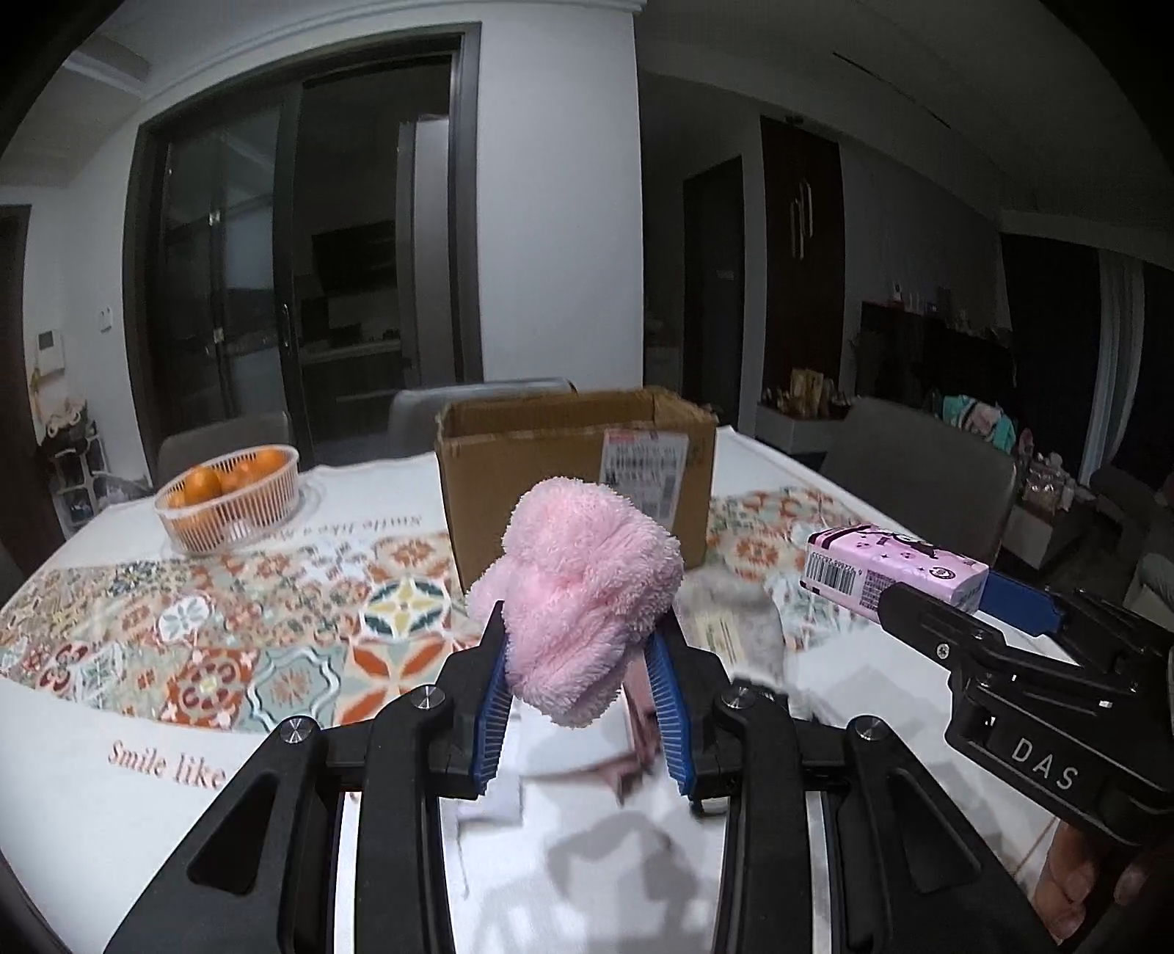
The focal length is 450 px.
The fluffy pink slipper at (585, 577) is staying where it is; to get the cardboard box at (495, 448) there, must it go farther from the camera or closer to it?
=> Closer.
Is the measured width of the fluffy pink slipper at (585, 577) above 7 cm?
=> No.
